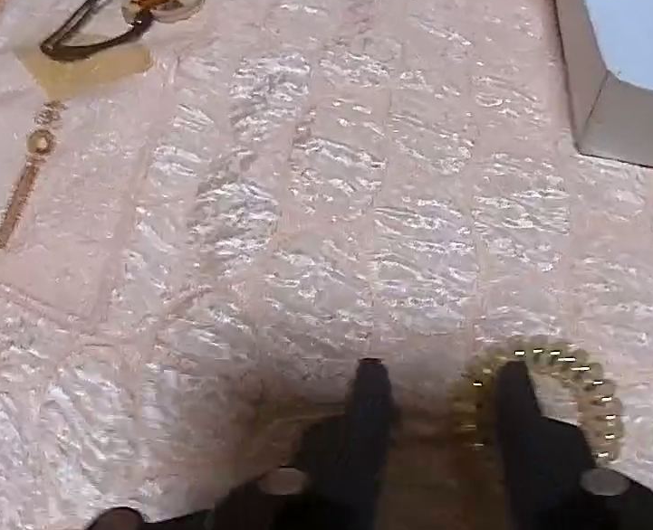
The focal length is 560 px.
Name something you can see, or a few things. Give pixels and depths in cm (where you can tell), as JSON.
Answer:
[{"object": "gold spiral hair tie", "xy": [570, 393]}, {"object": "white shallow box", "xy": [638, 127], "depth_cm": 14.4}, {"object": "pendant cord", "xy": [130, 9]}]

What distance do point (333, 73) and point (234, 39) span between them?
45mm

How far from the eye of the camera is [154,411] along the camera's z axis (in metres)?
0.129

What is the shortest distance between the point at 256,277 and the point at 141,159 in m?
0.059

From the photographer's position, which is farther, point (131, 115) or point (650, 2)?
point (650, 2)

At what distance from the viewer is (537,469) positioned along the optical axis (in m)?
0.079

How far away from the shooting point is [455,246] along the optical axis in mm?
146

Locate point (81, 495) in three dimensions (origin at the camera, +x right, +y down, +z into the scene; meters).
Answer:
(-0.062, 0.055, 0.119)

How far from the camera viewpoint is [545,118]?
0.550 ft

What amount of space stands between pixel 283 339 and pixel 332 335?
0.012 m

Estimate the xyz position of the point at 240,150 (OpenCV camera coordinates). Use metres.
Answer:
(-0.027, -0.034, 0.167)

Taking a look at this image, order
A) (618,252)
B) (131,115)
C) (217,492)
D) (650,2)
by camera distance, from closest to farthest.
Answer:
(217,492) → (618,252) → (131,115) → (650,2)

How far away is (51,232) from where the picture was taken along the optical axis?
0.158 meters

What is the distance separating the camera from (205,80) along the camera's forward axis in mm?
184

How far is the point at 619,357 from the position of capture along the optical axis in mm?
126

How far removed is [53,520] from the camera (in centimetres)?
11.6

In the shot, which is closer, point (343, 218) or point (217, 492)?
point (217, 492)

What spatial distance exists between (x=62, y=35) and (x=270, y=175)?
132mm
